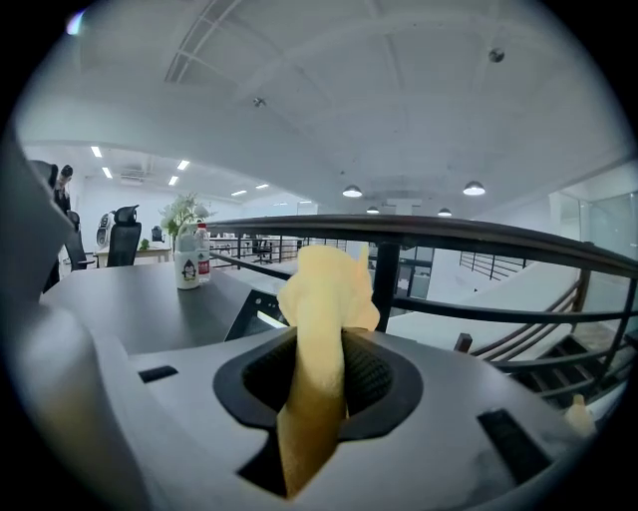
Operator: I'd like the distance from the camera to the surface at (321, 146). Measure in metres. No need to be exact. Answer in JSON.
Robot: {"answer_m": 3.43}
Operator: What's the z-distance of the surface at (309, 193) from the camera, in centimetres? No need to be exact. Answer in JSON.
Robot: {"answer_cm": 440}
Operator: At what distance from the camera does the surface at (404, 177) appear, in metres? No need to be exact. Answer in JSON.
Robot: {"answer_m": 4.27}
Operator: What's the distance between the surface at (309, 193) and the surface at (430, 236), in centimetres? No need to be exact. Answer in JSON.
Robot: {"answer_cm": 449}
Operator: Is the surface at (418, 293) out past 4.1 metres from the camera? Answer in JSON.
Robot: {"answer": true}
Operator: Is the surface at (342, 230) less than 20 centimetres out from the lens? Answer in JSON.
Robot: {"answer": false}
